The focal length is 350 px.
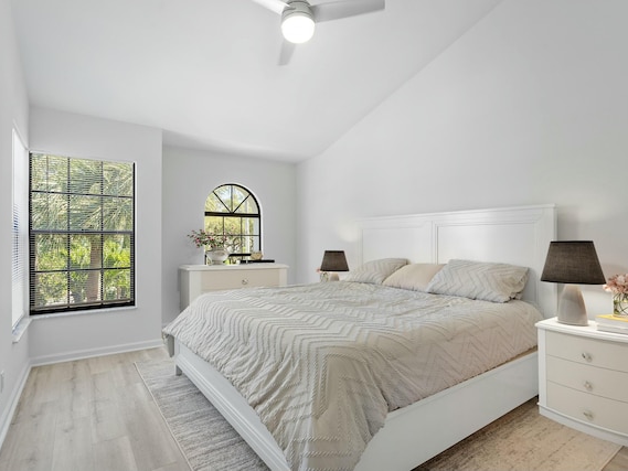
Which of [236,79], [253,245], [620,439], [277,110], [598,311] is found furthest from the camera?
[253,245]

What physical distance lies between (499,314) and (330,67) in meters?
2.72

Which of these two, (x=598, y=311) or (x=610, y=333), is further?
(x=598, y=311)

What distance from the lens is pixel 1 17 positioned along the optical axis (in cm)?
213

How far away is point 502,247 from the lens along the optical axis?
3.07 m

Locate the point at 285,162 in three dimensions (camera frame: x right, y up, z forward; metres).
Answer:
(-0.46, 1.16, 5.57)

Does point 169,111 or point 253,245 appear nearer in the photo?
point 169,111

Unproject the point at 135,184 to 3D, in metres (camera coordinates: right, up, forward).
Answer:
(-1.97, 0.56, 3.80)

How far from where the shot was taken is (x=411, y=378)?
165 cm

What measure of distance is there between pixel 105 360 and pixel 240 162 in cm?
302

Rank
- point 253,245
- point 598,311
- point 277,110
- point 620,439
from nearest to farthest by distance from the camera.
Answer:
point 620,439
point 598,311
point 277,110
point 253,245

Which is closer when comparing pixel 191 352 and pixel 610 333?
pixel 610 333

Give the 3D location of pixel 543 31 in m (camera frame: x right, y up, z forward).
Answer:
(1.84, 1.64, 2.89)

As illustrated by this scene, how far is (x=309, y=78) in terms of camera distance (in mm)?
3629

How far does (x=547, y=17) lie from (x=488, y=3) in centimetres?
53

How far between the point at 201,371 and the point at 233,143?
2.99m

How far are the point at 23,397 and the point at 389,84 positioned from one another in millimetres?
4423

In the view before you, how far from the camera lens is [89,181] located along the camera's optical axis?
3.60 metres

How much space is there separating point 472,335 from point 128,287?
344cm

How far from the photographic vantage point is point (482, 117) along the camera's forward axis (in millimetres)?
3303

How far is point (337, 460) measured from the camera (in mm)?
1313

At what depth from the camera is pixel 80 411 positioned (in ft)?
7.78

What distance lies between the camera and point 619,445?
6.79 ft
